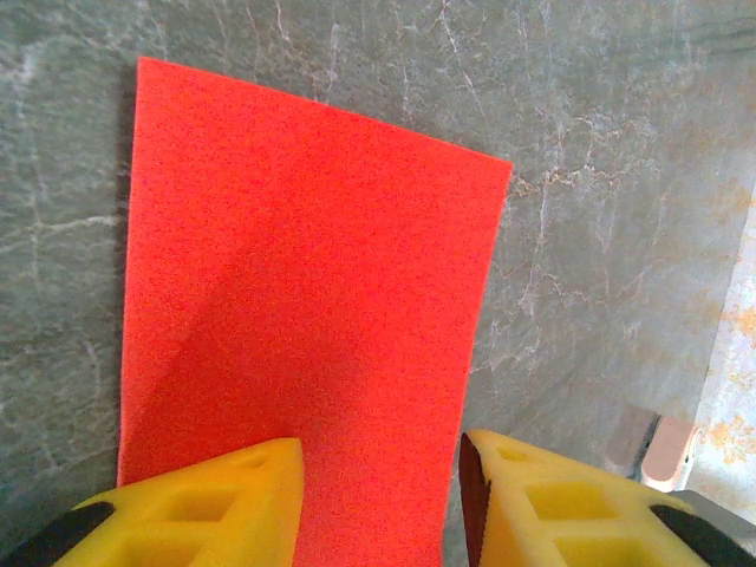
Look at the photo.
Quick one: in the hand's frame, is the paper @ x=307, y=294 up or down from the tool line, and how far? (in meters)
0.032 meters up.
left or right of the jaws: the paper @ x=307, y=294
Left.
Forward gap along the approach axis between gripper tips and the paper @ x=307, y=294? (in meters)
0.010 meters.
